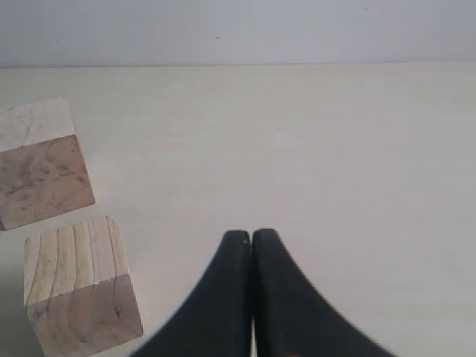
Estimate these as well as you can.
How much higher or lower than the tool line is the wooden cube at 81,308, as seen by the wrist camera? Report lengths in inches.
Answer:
4.8 inches down
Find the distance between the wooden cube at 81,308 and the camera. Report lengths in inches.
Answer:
11.0 inches
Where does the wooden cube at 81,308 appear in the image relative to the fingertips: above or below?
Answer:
below
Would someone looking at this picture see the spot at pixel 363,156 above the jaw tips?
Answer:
yes
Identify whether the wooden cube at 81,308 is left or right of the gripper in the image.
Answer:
left
